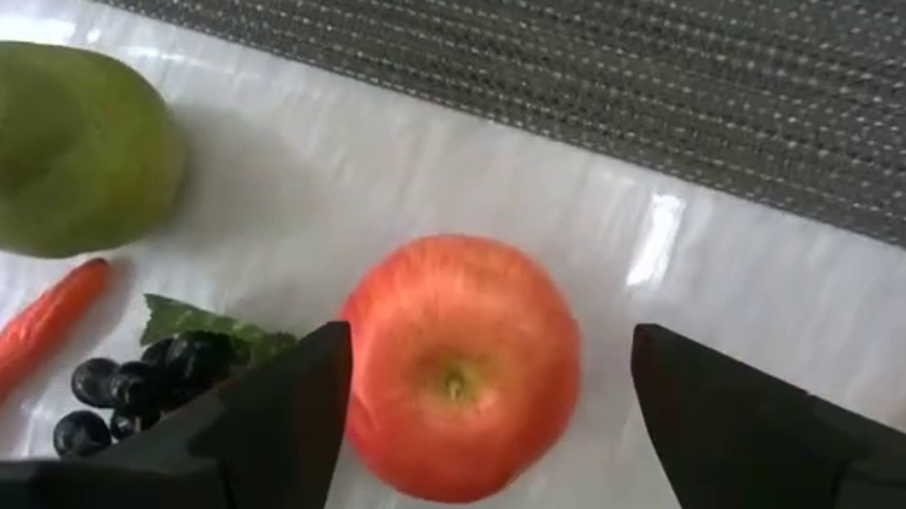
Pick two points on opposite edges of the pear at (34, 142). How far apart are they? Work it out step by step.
Real span: about 6.6 cm
Edges: (34, 44), (34, 256)
Span in pixels = 256 - 44 = 212 px
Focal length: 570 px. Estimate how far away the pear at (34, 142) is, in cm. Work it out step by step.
Distance = focal length * real span / span in pixels = 570 * 6.6 / 212 = 17.7 cm
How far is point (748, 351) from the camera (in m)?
0.180
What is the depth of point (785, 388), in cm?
7.8
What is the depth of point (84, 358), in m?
0.215
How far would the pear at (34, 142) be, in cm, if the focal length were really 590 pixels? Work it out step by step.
Distance = focal length * real span / span in pixels = 590 * 6.6 / 212 = 18.4 cm
